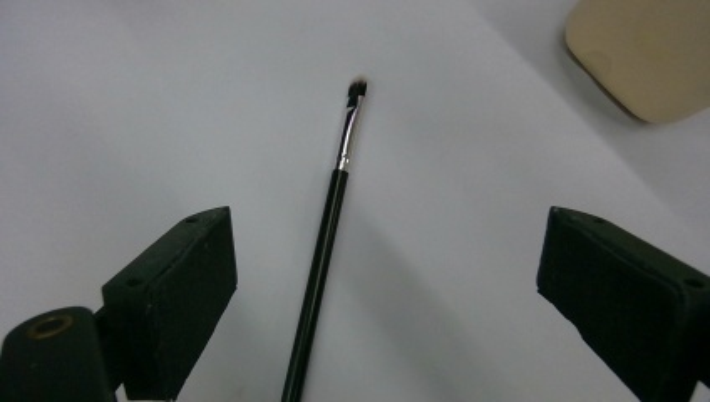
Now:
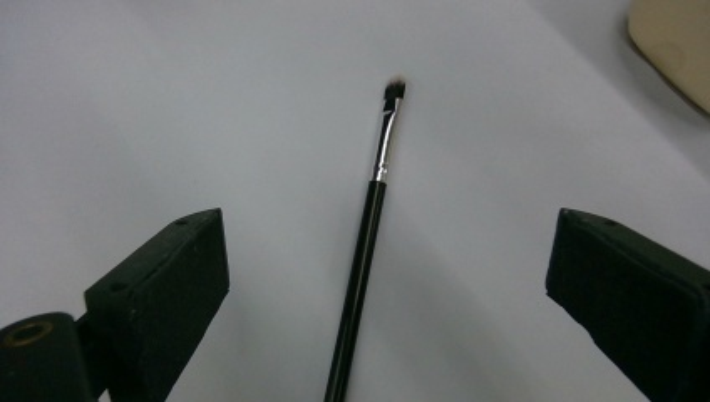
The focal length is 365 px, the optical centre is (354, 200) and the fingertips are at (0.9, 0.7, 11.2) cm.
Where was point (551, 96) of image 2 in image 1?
[500, 97]
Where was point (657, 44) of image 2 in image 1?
[589, 52]
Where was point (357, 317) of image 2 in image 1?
[317, 306]
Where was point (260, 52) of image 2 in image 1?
[233, 52]
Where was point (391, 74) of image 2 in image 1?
[354, 74]
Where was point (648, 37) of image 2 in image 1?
[581, 46]
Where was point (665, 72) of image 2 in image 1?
[597, 77]
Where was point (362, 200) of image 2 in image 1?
[325, 187]
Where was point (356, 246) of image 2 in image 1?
[319, 230]
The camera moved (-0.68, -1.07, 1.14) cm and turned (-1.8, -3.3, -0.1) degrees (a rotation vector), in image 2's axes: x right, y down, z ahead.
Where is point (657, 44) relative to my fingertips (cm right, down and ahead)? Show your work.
Match in image 1: (589, 52)
Lens distortion: small
Corrected for the turn = (589, 52) rotated by (1.8, 3.3, 0.1) degrees = (624, 33)
Disparity in x = 624 − 657 = -33 px
Pixels from centre = 624 − 354 = 270 px
Depth = (focal length × move right − pixels from centre × move ahead) ÷ disparity = (365 × (-0.68) − 270 × 1.14) ÷ (-33) = (-248.2 − 307.8) ÷ (-33) = -556 ÷ (-33) = 16.8 cm
Right of the camera ≈ 14.1 cm
Down from the camera ≈ -7.3 cm
From the fingertips = (right, down, depth) − fingertips = (14.1, -7.3, 16.8) − (0.9, 0.7, 11.2) = (13.2, -8.0, 5.6) cm
Between the fingers? no
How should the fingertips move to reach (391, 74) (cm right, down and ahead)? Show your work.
Match in image 1: (354, 74)
Lens distortion: small
Corrected for the turn = (354, 74) rotated by (1.8, 3.3, 0.1) degrees = (375, 61)
Disparity in x = 375 − 391 = -16 px
Pixels from centre = 375 − 354 = 21 px
Depth = (focal length × move right − pixels from centre × move ahead) ÷ disparity = (365 × (-0.68) − 21 × 1.14) ÷ (-16) = (-248.2 − 23.94) ÷ (-16) = -272.14 ÷ (-16) = 17.0 cm
Right of the camera = (x − centre x) × depth ÷ focal length = (391 − 354) × 17.0 ÷ 365 = 1.7 cm
Down from the camera = (y − centre y) × depth ÷ focal length = (74 − 200) × 17.0 ÷ 365 = -5.9 cm
From the fingertips = (right, down, depth) − fingertips = (1.7, -5.9, 17.0) − (0.9, 0.7, 11.2) = (0.8, -6.6, 5.8) cm
Between the fingers? no
